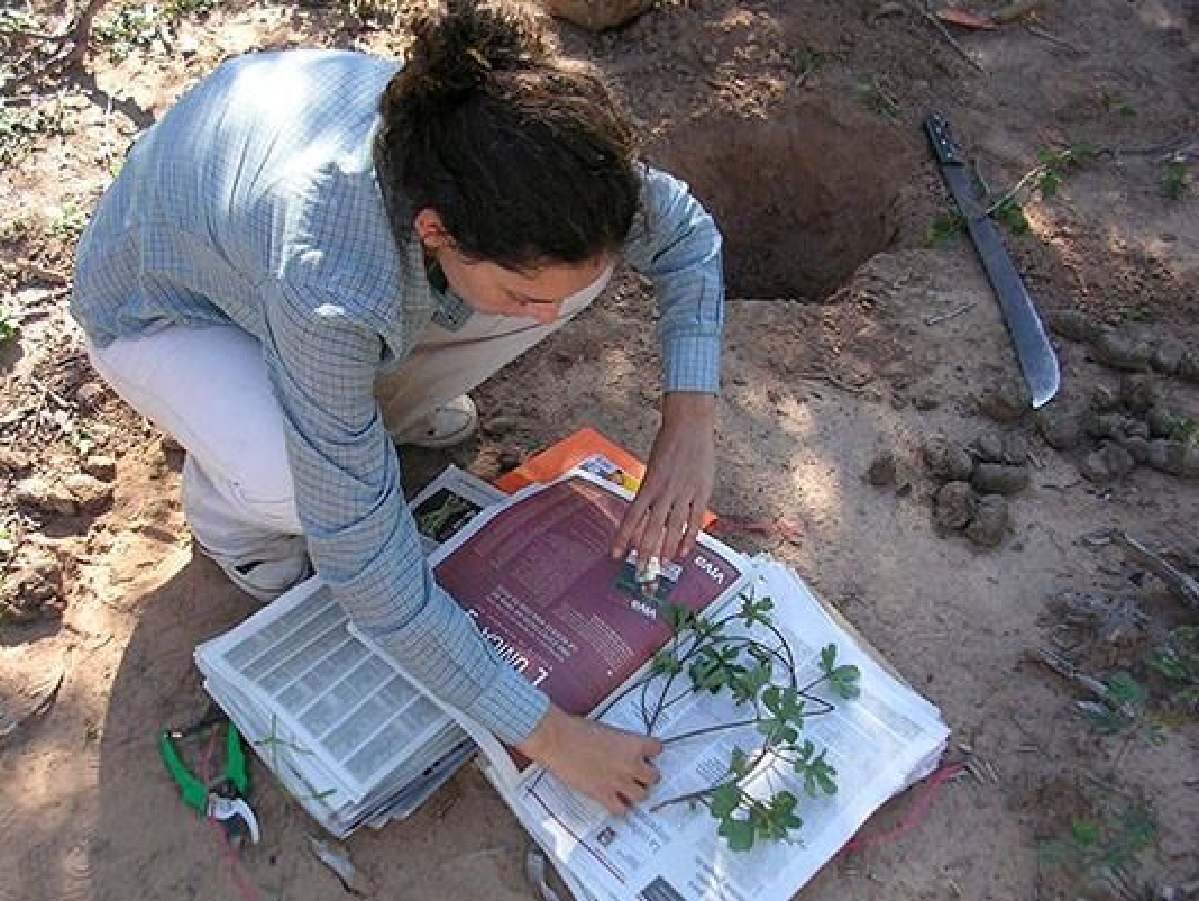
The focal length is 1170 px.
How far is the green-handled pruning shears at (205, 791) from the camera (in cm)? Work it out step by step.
Opposite edges: (195, 721), (255, 844)
Physical size across the view ≈ 23.1 cm
Size in the image = √((255 - 195)² + (844 - 721)²) = 137 px
Depth = focal length × physical size / size in the image = 1170 × 23.1 / 137 = 197.3 cm
